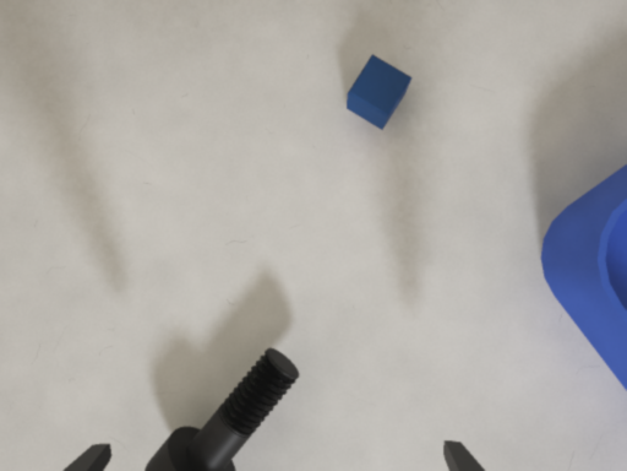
Prompt: Find: distance between gripper tips and the bolt at (229, 420). Answer in centimeters. Tell me briefly.
Response: About 2.2 cm straight-line.

Prompt: What is the separation between the fingertips and the block at (377, 91)? Answer in centimeters. Tell me briefly.
Response: Looks like 12.6 cm.

Prompt: how much do we shift the wrist sideways to center the fingers on point (557, 296)
Answer in centimeters. Tell me briefly.
Response: Best guess: 10.4 cm to the right.

